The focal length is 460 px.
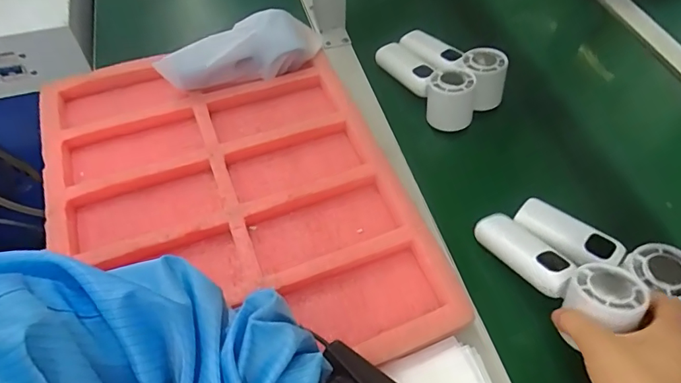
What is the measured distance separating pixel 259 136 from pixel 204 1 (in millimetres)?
732

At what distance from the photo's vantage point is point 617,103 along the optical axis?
2.613 feet

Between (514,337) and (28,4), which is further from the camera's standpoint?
(28,4)

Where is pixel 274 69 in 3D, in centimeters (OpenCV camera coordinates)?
(-7.9, -14.7, 54.9)

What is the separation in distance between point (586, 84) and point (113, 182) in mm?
779

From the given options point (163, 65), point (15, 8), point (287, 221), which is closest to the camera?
point (287, 221)

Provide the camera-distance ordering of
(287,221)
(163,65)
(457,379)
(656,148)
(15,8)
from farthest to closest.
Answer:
(656,148), (15,8), (163,65), (287,221), (457,379)

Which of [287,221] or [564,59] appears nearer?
[287,221]

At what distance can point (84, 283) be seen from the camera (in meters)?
0.256

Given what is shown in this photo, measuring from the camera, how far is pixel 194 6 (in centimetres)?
108.6

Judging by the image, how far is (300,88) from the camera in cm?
55.6

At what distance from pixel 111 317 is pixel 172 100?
0.322 metres

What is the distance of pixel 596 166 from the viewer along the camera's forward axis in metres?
0.816

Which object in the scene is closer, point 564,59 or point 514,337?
point 514,337

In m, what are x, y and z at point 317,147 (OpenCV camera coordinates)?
(-0.025, -0.049, 0.512)

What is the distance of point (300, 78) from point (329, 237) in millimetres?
214

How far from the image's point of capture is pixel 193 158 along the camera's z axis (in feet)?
1.570

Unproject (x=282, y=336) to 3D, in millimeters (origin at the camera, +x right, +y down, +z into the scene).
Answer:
(-39, 97, 306)

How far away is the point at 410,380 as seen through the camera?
0.372m

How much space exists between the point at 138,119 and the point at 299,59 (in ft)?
0.644

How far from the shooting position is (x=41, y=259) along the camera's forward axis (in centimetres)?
26.4

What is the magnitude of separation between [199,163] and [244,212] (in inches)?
3.30

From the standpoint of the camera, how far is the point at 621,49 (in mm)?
778
